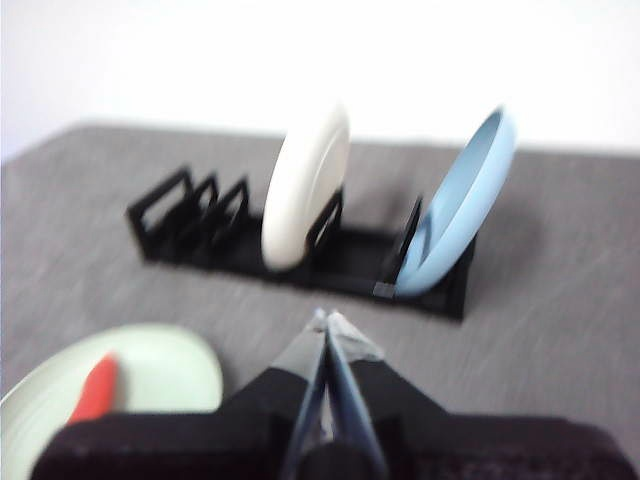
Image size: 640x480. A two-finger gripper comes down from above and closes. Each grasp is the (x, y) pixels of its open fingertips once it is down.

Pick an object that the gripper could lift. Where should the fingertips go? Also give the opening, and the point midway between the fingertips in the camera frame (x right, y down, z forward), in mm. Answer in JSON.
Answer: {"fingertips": [[132, 376], [142, 324]], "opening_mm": 69, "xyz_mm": [-191, 111, 455]}

